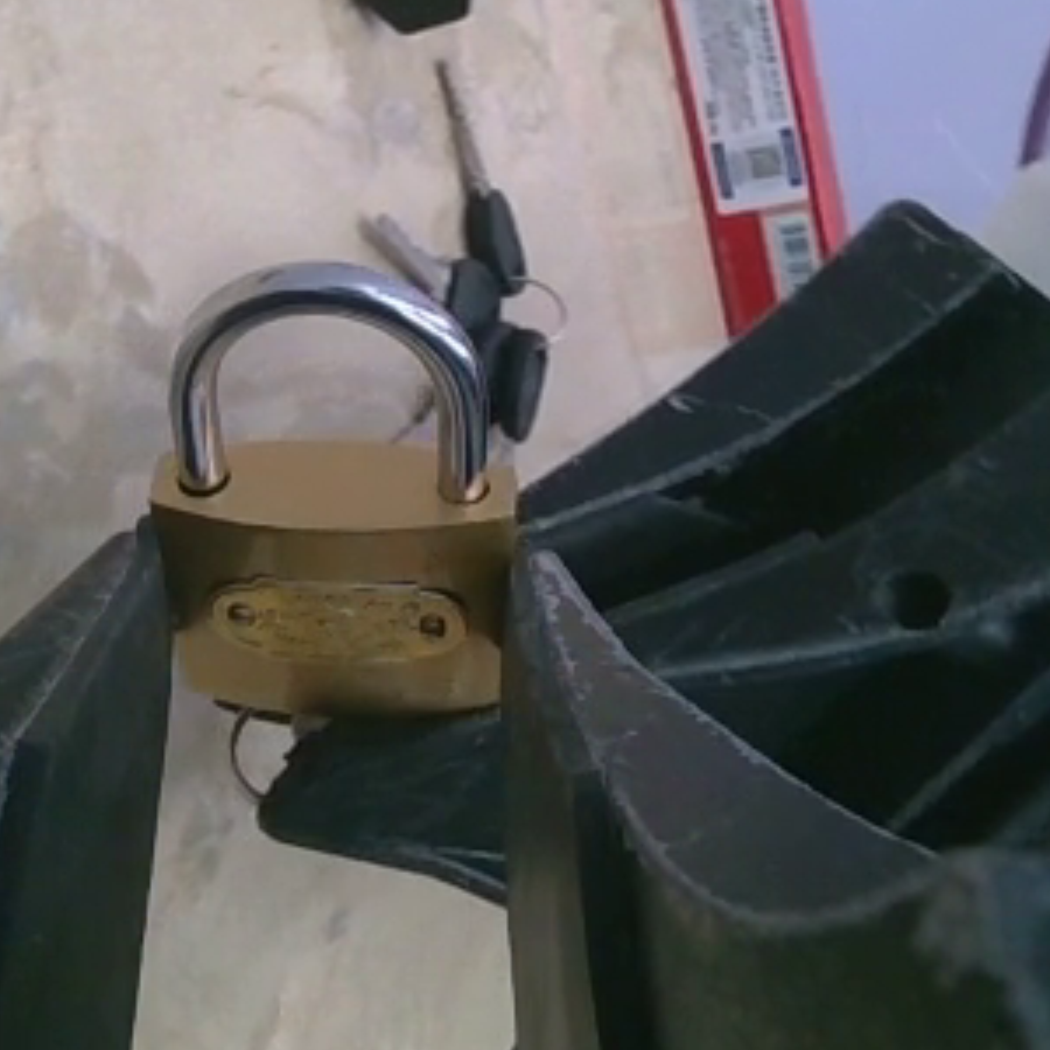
Prompt: If I flick the brass padlock sideways toward whichever left-or-right border of the image is farthest, does it go right or left?
Response: right

Prompt: If the brass padlock were pushed sideways toward the image's middle, would it go right or left?
Response: right

Prompt: By the rule that equal-sized things look smaller with distance, which of two equal-sized objects at these positions would seem largest, the brass padlock or the key seen at 495,236?
Response: the brass padlock

